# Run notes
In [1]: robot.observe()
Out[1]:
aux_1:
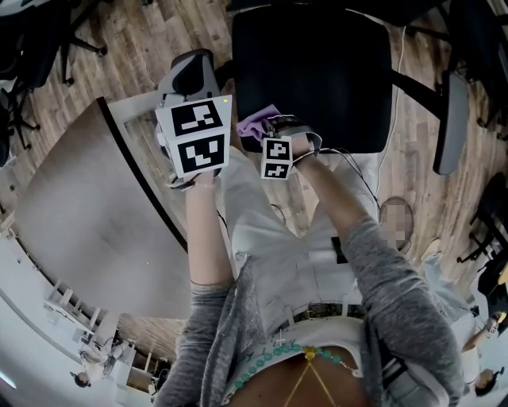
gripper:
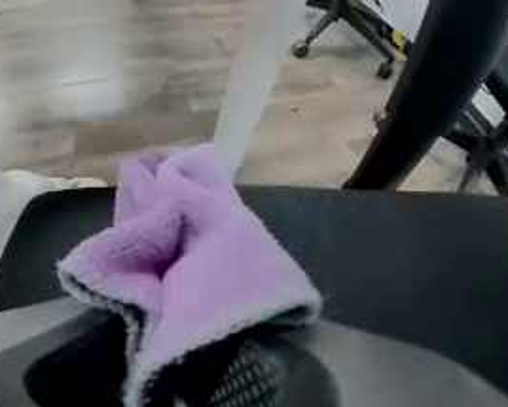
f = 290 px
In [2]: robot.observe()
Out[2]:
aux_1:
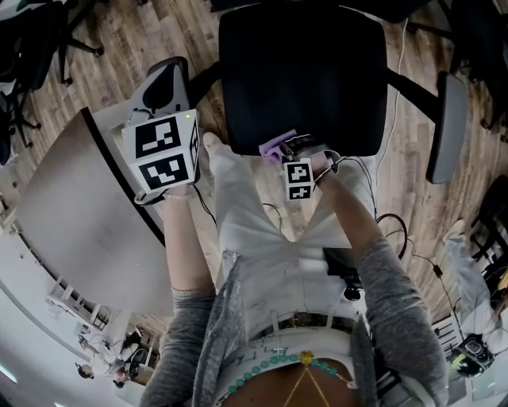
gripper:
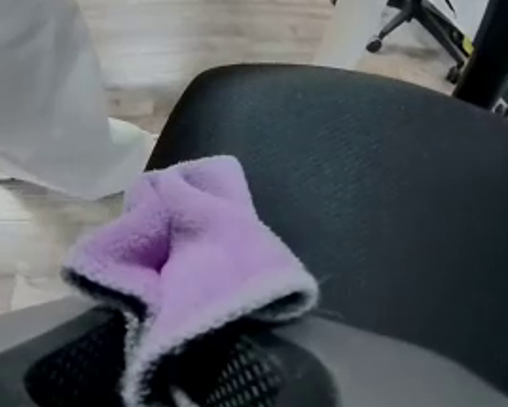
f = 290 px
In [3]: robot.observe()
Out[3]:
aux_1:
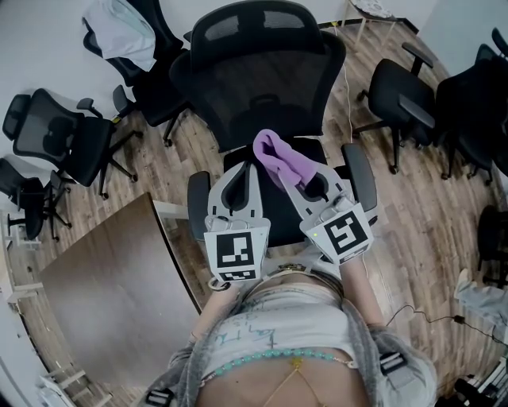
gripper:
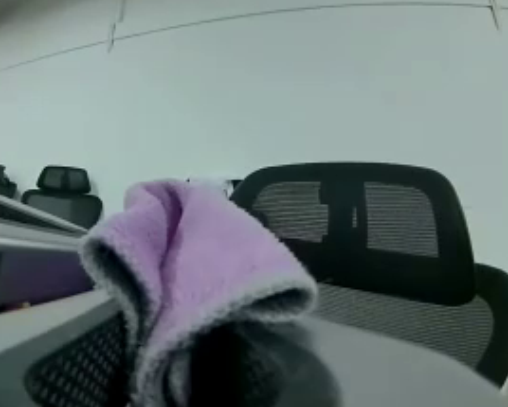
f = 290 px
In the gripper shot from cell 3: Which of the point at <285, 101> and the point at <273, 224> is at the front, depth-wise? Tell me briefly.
The nearer one is the point at <273, 224>.

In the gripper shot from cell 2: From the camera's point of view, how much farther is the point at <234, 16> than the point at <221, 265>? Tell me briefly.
Around 91.8 cm, I think.

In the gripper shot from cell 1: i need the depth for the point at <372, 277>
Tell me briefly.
The depth is 15.5 cm.

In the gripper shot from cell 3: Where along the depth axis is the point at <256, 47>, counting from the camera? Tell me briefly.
Looks like 147.9 cm.

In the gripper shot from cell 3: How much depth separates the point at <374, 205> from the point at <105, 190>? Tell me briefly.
Looks like 122.6 cm.

